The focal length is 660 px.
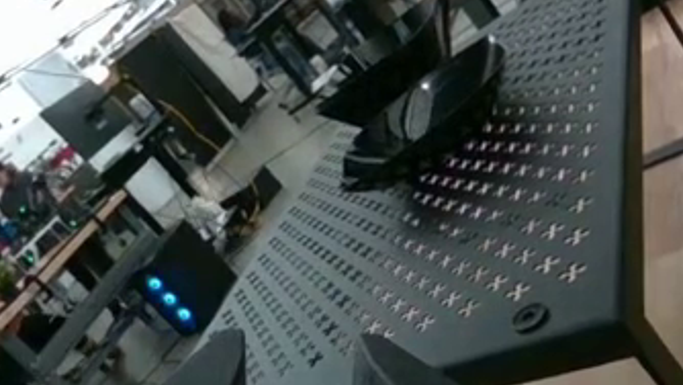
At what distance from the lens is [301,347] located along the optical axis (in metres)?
0.265

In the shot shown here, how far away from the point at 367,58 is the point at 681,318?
22.2 cm

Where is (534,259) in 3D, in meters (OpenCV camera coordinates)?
(0.057, 0.020, 0.206)

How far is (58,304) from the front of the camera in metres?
3.237

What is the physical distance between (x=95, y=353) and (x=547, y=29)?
3472 millimetres

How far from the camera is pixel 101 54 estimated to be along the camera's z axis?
344.7 cm

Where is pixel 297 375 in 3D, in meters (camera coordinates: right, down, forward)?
(-0.017, 0.070, 0.248)

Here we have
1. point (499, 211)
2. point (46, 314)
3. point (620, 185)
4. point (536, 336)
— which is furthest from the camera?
point (46, 314)

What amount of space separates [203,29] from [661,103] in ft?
10.601

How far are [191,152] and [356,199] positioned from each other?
3.232 meters

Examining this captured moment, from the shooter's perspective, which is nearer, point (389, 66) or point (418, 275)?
point (418, 275)

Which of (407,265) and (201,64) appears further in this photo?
(201,64)

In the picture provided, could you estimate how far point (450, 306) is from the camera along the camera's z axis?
215 mm

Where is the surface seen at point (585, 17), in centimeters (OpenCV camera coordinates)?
(11.2, -8.0, 33.4)

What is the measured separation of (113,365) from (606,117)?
11.827 ft

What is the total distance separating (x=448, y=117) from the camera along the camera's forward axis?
323 millimetres

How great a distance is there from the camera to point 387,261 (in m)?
0.275

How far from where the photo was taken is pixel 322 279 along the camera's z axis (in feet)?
1.002

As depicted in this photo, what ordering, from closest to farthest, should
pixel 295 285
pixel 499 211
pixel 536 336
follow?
pixel 536 336 < pixel 499 211 < pixel 295 285

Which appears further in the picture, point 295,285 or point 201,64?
point 201,64

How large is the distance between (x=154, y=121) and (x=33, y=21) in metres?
0.801

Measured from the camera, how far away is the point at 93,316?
10.493 ft

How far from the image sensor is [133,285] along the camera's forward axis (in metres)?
3.161
